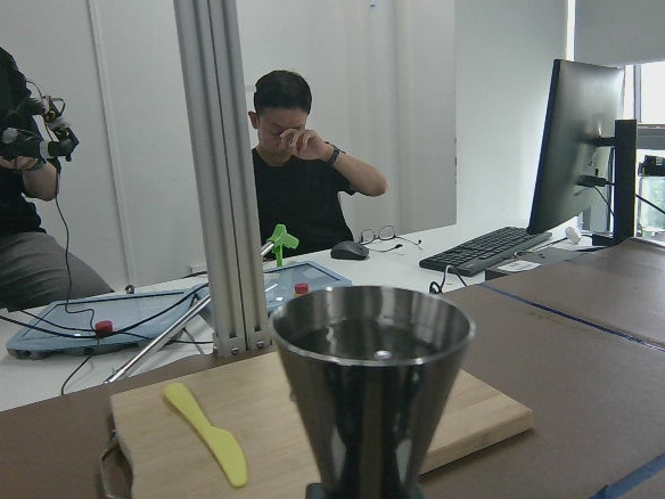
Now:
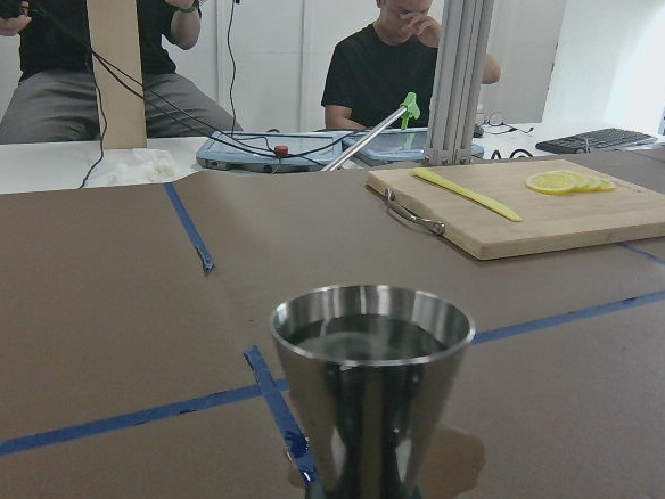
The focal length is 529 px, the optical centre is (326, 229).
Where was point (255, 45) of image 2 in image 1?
[154, 174]
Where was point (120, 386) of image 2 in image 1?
out of view
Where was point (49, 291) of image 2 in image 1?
out of view
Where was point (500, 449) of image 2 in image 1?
out of view
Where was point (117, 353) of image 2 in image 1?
out of view
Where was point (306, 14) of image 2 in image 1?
hidden
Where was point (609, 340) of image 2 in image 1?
out of view
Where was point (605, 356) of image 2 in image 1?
out of view
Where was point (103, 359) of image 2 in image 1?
out of view
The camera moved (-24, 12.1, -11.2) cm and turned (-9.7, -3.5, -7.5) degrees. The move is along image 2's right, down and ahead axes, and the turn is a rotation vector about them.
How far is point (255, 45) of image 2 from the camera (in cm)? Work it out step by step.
In image 1: (154, 174)
Lens distortion: small
Without the rotation = (154, 174) rotated by (9.7, 3.5, 7.5) degrees = (198, 62)
Disparity in x = 198 - 255 = -57 px
Pixels from centre = 198 - 326 = -128 px
Depth = (focal length · move right - pixels from centre · move ahead) / disparity = (529 · (-24) - (-128) · (-11.2)) / (-57) = (-12696 - 1433.6) / (-57) = -14129.6 / (-57) = 247.9 cm
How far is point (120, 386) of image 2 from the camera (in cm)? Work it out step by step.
In image 1: out of view, so can't triangulate
Estimated depth ≈ 29.8 cm
